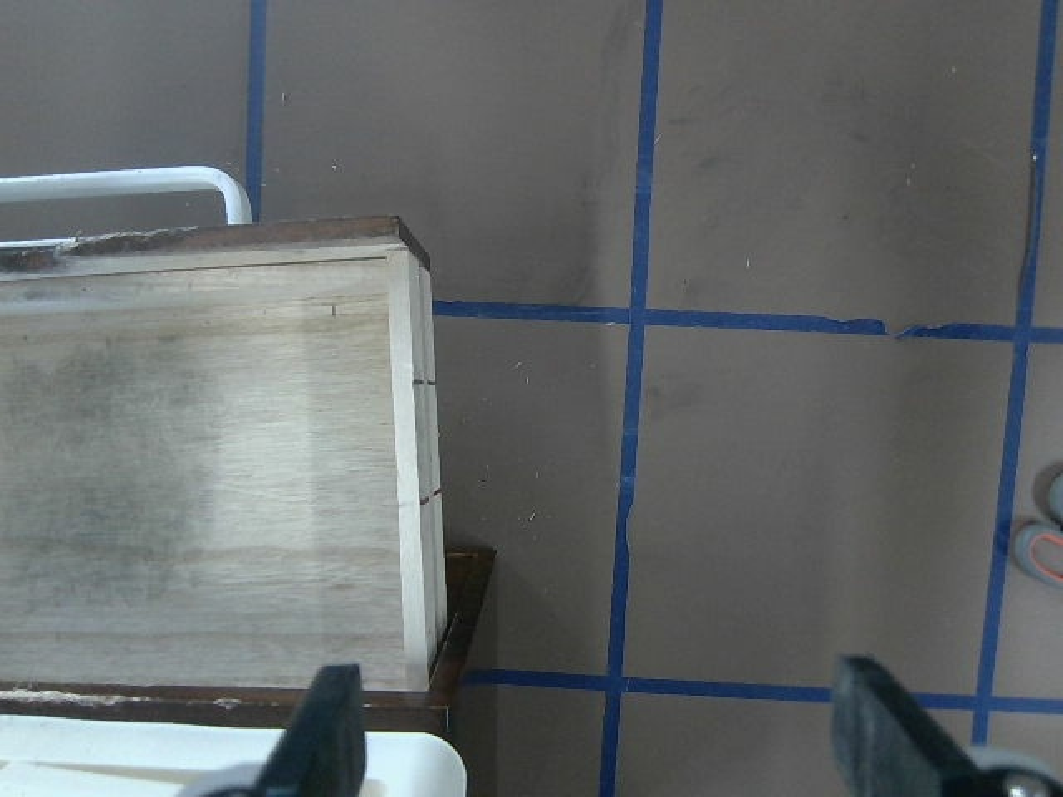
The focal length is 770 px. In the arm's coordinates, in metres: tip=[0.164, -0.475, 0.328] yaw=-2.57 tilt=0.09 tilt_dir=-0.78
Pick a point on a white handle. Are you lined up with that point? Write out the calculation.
White handle: pixel (175, 178)
Where the gripper would land: (569, 483)
Offset right in the image: about -0.173 m
Offset up in the image: about 0.159 m
Image right, in the arm's axes = (cos(yaw), sin(yaw)) = (cos(-2.57), sin(-2.57)) = (-0.841, -0.541)
Image up, in the arm's axes = (-sin(yaw), cos(yaw)) = (0.541, -0.841)
Move = offset right * image right + offset up * image up = -0.173 * (-0.841, -0.541) + 0.159 * (0.541, -0.841) = (0.232, -0.040) m
Goal = tip + move = (0.164, -0.475) + (0.232, -0.040) = (0.396, -0.515) m
Distance to move = sqrt(0.232^2 + (-0.040)^2) = 0.235 m
Lined up (within 0.02 m)? 0.235 >= 0.02, so no
